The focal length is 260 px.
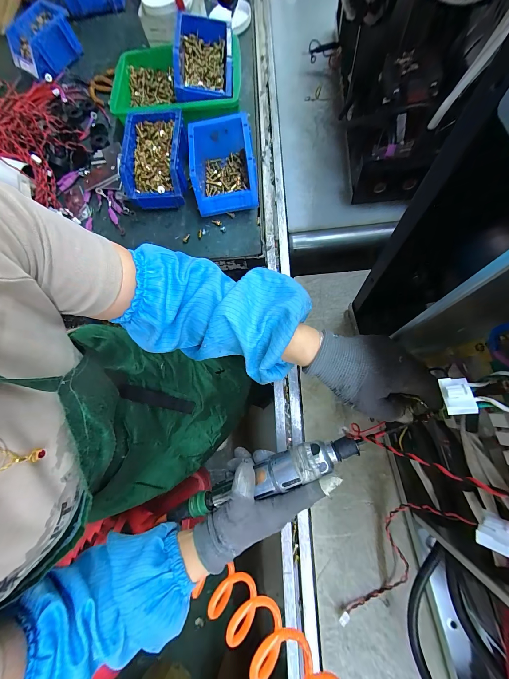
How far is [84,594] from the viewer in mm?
250

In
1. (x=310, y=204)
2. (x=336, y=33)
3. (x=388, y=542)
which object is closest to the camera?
(x=388, y=542)

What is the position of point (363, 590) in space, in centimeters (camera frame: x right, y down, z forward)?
(14.2, 32.8, 33.6)

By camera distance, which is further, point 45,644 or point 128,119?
point 128,119

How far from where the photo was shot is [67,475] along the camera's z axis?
0.22m

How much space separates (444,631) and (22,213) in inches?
23.60

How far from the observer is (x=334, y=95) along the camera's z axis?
0.55 meters

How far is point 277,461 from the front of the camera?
300 mm

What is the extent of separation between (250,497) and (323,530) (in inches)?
6.68

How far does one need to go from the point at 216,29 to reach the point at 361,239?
0.47m

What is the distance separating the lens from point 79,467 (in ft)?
0.76

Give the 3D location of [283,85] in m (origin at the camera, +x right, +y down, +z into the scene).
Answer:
(0.077, -0.669, 0.677)

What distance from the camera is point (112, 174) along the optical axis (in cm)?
51.2

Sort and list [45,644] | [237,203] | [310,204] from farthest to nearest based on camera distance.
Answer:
[310,204] → [237,203] → [45,644]

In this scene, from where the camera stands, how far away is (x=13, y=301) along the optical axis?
170 millimetres

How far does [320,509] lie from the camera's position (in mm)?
369

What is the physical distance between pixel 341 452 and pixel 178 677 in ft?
3.94

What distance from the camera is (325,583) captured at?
0.34 metres

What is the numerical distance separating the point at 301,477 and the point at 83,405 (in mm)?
231

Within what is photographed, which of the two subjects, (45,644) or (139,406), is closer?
(45,644)

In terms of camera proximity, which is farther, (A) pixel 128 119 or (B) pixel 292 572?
(A) pixel 128 119

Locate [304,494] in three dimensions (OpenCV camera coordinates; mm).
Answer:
(55, 170, 283)

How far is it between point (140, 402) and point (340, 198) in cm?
53.8
